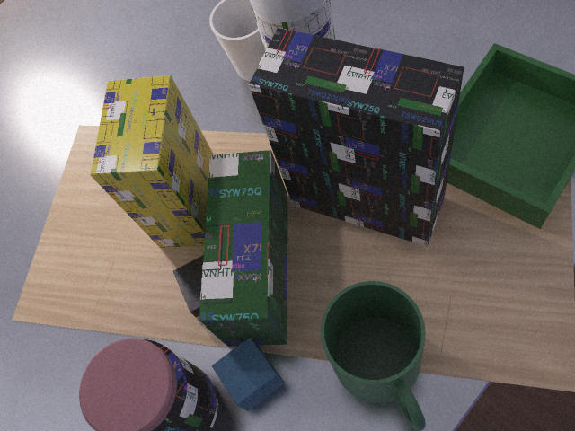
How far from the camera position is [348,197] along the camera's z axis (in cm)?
57.0

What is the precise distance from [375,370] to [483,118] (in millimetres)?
295

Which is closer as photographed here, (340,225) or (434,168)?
(434,168)

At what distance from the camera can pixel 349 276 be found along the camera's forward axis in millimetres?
603

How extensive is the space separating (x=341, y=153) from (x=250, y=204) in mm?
101

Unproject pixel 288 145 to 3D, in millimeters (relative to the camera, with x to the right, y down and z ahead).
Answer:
(1, -60, 523)

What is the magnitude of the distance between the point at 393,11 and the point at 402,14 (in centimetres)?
1.2

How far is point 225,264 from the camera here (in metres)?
0.525

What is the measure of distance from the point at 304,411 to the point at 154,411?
0.160 meters

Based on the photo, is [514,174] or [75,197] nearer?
[514,174]

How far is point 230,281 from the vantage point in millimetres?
517

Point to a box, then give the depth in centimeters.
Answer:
[245, 250], 52.7 centimeters

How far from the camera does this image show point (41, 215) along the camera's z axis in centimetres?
69.7

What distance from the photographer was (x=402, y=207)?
544 millimetres

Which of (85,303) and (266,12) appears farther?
(85,303)

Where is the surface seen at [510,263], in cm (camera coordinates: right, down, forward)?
(21.5, 4.6, 58.1)

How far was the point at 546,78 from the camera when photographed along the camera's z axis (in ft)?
2.070

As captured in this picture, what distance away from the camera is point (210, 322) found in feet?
1.679
